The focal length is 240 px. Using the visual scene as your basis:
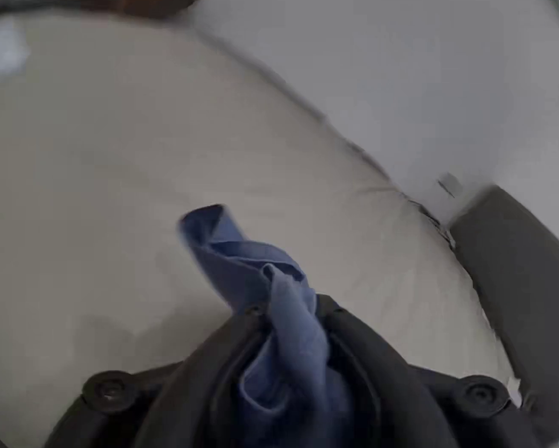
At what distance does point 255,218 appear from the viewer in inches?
14.44

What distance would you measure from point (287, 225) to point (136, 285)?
0.262 metres

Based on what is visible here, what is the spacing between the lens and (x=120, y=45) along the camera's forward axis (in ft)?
1.432

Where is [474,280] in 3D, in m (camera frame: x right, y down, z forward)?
(1.023, 0.339, 0.996)

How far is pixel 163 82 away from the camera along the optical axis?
45.8 cm

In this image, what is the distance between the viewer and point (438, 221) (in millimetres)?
1436

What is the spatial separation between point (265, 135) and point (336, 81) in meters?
0.834

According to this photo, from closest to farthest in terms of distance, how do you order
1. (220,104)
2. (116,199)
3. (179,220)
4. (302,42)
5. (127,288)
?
(127,288), (116,199), (179,220), (220,104), (302,42)

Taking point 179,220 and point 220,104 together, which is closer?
point 179,220

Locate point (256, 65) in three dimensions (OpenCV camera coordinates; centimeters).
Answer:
(-15.2, -90.2, 118.7)

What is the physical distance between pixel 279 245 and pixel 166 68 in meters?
0.552

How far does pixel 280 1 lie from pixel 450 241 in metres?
1.767

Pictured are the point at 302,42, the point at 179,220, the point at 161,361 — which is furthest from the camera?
the point at 302,42

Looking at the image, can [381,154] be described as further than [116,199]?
Yes

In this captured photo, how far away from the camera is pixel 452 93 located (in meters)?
0.994

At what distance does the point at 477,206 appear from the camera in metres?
1.237

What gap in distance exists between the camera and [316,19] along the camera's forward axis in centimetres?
97.4

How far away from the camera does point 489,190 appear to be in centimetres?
118.6

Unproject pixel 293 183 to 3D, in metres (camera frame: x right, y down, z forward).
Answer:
(0.029, -0.088, 0.521)

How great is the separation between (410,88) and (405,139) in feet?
1.002

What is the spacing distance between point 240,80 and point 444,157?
1.238 meters

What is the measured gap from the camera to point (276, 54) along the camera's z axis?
1.129 meters

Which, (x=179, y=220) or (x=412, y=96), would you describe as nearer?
(x=179, y=220)
